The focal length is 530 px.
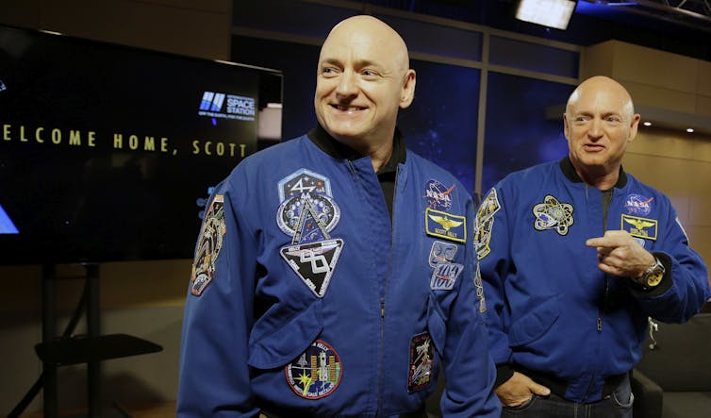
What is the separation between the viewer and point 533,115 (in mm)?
5527

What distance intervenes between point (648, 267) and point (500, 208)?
0.47 m

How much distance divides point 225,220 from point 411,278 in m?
0.42

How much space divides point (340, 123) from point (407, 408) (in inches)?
25.5

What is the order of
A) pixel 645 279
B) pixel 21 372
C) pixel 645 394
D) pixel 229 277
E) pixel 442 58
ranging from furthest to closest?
pixel 442 58
pixel 21 372
pixel 645 394
pixel 645 279
pixel 229 277

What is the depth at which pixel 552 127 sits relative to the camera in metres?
5.61

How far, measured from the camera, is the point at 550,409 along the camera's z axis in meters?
1.63

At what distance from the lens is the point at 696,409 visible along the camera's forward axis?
109 inches

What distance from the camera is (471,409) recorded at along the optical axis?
1.26 meters

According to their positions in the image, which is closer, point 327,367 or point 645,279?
point 327,367

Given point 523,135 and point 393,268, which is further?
point 523,135

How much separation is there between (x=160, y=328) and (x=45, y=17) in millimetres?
1845

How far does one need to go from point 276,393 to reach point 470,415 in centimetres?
48

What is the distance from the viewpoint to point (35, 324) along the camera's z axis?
284cm

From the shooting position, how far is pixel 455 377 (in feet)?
4.23

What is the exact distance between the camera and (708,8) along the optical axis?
5.43 metres

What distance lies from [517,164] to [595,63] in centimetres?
136

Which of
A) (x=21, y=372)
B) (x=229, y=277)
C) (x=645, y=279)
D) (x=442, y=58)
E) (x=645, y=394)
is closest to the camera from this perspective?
(x=229, y=277)

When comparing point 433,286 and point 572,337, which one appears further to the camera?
point 572,337

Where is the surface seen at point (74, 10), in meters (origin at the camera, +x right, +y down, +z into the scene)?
(-1.55, -1.09, 2.90)

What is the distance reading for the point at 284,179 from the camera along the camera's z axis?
1164mm

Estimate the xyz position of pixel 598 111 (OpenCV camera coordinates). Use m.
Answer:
(0.78, -0.31, 1.68)

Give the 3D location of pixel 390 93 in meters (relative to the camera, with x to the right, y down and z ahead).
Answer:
(0.08, -0.26, 1.20)
